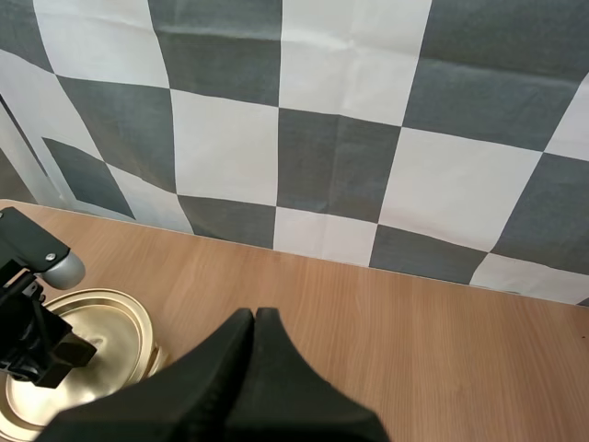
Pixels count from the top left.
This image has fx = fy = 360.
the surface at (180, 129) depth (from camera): 501 millimetres
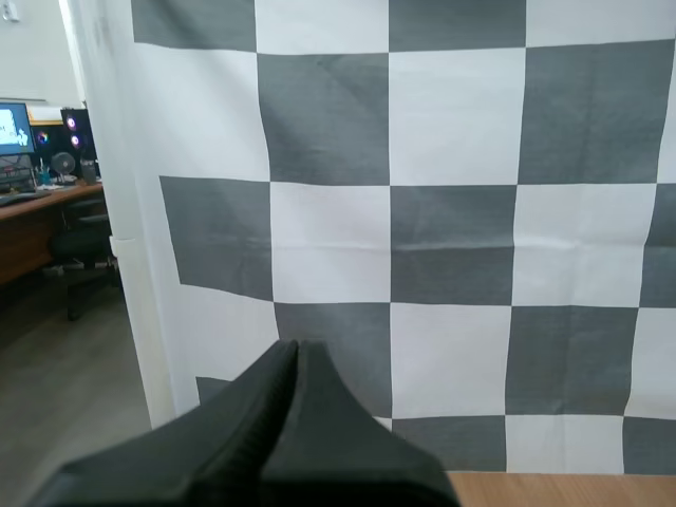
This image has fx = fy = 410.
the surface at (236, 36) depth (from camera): 489 millimetres
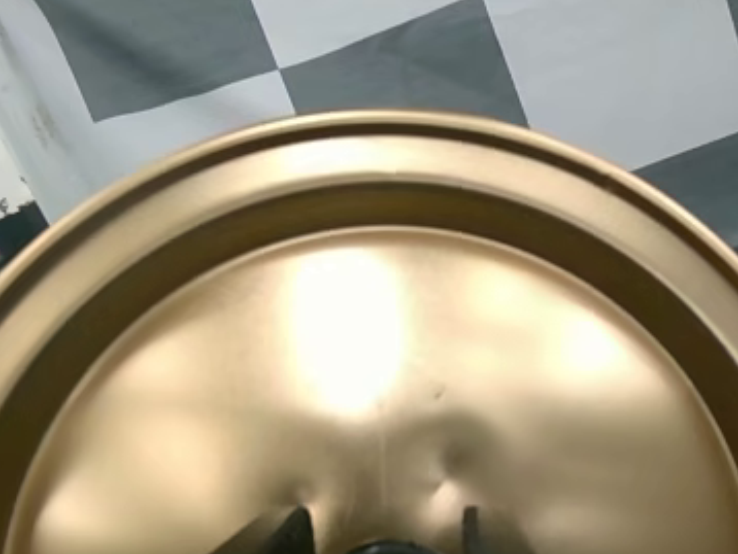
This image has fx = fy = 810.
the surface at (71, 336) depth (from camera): 150 millimetres
